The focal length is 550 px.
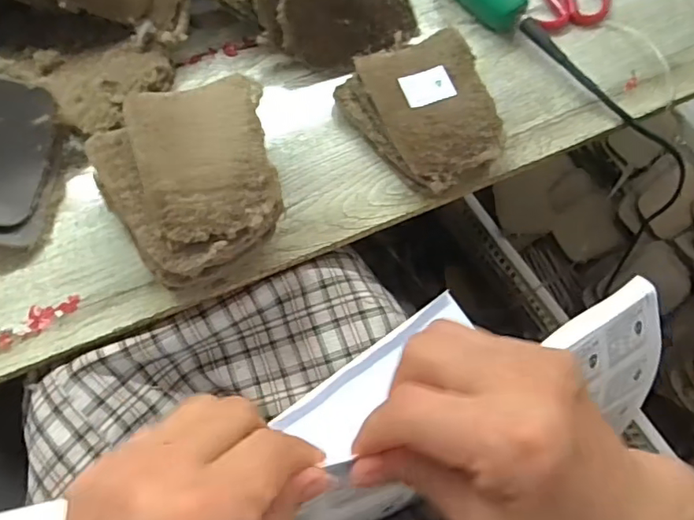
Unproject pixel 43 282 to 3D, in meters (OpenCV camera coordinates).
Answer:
(-0.241, 0.017, 0.430)

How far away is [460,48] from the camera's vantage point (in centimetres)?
47.5

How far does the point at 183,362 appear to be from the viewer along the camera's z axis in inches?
18.15

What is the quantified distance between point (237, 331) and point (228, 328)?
0.012m

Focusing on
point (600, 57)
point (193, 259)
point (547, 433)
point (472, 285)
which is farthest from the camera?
point (472, 285)

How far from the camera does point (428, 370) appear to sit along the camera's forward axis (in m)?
0.208

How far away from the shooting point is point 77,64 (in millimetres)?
460

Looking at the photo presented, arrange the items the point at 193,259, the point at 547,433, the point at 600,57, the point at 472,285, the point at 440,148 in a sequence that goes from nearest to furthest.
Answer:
the point at 547,433, the point at 193,259, the point at 440,148, the point at 600,57, the point at 472,285

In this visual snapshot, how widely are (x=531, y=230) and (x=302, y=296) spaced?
0.534 m

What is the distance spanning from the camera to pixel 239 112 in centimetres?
41.1

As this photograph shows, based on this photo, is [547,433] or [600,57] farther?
[600,57]

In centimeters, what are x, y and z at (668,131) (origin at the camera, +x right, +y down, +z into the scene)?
(54.4, -21.9, 95.1)

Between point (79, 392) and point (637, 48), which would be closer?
point (79, 392)

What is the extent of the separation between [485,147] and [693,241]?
63.1cm

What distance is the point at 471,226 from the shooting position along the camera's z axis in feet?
3.021

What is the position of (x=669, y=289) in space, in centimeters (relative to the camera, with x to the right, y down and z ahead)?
(50.4, 4.6, 88.6)

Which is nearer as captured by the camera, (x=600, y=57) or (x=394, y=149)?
(x=394, y=149)

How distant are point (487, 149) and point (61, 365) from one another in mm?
379

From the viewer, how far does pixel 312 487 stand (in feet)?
0.691

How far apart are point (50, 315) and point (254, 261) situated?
16.2cm

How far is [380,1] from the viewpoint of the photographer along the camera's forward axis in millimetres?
492

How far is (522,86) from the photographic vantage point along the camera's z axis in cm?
52.5

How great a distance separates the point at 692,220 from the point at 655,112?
1.526 feet
